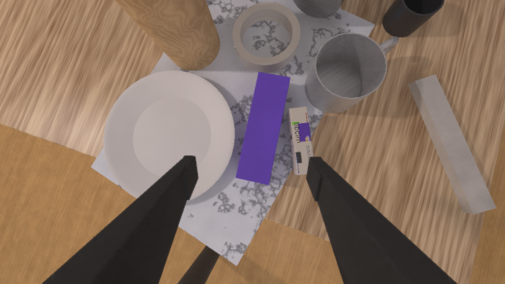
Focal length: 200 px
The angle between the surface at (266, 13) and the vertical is 1 degree.
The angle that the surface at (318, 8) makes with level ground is 90 degrees.
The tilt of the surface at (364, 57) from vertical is 0 degrees.
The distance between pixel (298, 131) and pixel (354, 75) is 127 millimeters.
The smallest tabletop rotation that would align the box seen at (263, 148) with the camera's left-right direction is 78 degrees.
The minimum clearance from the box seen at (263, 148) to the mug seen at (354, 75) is 25 millimeters.
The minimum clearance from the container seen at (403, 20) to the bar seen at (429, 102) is 69 millimeters.
